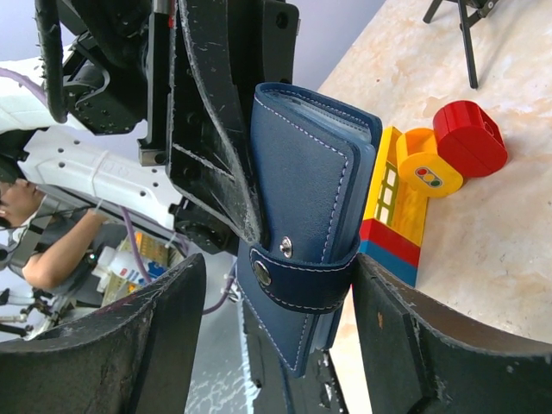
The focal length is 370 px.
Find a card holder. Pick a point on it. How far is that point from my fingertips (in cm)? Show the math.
Where the fingertips would meet: pixel (278, 261), depth ≈ 14.9 cm
Card holder: pixel (314, 137), depth ≈ 12.1 cm
Forward = object depth − fingertip depth = 12.1 − 14.9 = -2.8 cm
Right of the fingertips ≈ 1.2 cm
Down from the fingertips ≈ -4.4 cm
Straight-line distance = √(forward² + right² + down²) = √((-2.8)² + 1.2² + (-4.4)²) = 5.4 cm
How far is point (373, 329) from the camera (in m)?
0.11
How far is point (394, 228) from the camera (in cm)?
32.0
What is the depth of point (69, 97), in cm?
28.5
